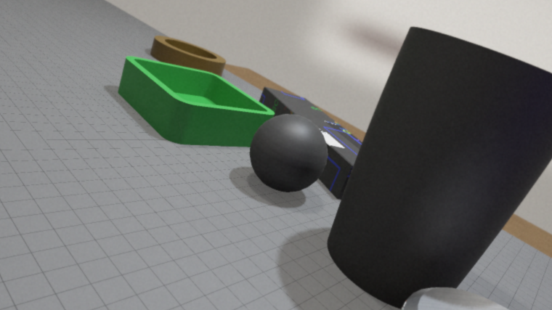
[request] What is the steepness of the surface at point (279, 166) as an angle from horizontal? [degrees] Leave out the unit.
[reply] 87
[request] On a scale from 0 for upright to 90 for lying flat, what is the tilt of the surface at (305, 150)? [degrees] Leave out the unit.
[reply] 27
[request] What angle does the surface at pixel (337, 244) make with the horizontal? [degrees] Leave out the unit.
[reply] 84
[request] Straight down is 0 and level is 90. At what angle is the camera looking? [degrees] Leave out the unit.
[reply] 71
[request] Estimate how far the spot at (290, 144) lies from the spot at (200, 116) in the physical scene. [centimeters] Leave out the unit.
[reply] 8.5
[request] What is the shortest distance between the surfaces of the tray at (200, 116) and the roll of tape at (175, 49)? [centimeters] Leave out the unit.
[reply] 12.1
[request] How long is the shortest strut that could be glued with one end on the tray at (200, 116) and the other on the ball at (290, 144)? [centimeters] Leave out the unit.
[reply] 3.8
